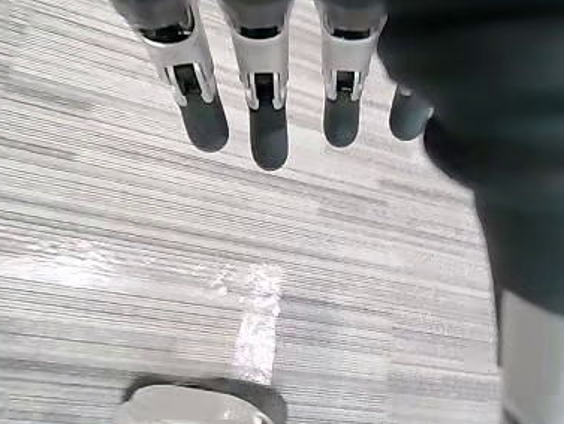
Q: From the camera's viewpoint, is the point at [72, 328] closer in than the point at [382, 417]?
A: yes
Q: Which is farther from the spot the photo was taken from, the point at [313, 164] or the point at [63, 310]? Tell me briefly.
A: That's the point at [313, 164].
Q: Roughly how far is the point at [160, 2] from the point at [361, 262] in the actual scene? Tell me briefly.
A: 21.0 inches or so.
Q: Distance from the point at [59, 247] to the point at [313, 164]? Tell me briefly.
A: 12.6 inches
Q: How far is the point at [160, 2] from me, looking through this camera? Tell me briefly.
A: Roughly 3.6 inches.
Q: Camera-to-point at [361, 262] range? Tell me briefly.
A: 23.5 inches from the camera.
